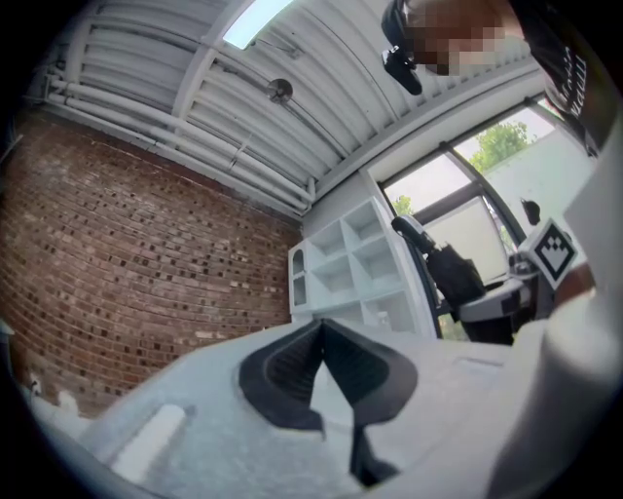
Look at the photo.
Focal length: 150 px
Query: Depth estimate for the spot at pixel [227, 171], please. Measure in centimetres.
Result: 121.5
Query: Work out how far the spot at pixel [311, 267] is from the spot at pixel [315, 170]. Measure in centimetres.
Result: 125.1
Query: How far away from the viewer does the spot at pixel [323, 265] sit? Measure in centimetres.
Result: 111.8
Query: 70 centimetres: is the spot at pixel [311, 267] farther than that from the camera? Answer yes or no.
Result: Yes
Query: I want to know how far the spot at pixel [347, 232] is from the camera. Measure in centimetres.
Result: 104.8
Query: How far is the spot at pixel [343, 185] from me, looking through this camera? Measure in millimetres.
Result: 1677
